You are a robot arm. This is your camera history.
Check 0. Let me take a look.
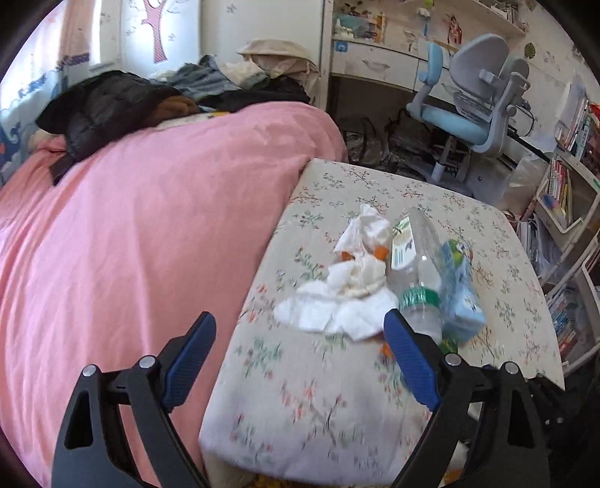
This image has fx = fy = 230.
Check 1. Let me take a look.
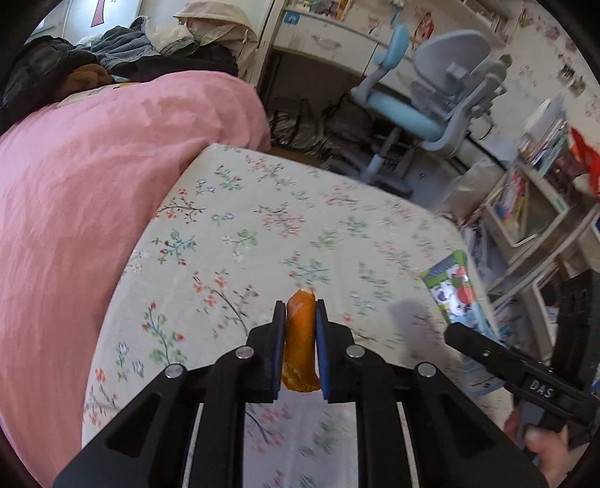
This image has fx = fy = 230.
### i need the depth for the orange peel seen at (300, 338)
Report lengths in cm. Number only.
10

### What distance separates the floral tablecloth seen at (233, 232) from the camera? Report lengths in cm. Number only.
23

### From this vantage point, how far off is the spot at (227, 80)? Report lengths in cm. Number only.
43

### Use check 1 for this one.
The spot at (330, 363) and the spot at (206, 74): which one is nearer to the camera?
spot at (330, 363)

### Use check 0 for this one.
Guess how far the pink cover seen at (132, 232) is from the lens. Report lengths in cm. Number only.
21

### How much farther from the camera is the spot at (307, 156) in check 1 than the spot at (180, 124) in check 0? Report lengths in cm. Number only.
73

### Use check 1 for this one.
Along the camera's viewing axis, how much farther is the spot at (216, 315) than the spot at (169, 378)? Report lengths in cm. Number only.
11

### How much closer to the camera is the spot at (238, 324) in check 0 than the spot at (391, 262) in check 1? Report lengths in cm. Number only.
7

